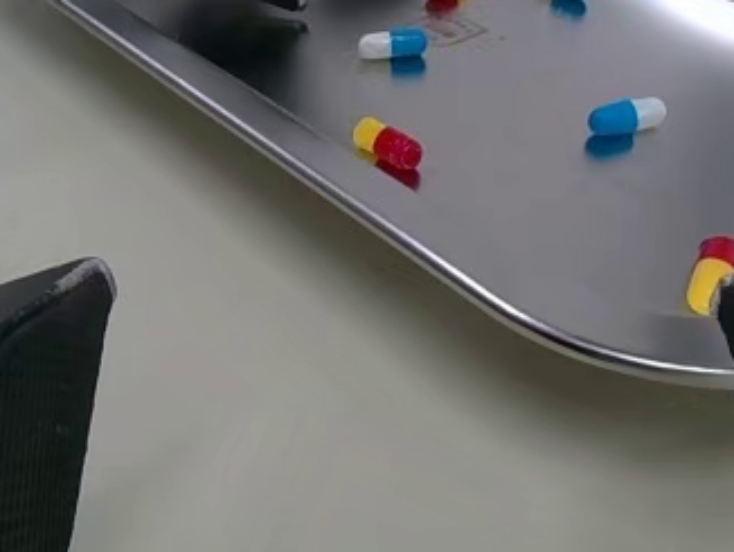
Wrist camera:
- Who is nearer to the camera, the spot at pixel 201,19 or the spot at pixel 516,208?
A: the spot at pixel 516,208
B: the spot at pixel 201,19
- A: the spot at pixel 516,208
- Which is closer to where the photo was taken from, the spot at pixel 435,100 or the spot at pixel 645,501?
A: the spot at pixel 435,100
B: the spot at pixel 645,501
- B: the spot at pixel 645,501
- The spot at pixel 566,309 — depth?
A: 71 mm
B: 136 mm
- B: 136 mm
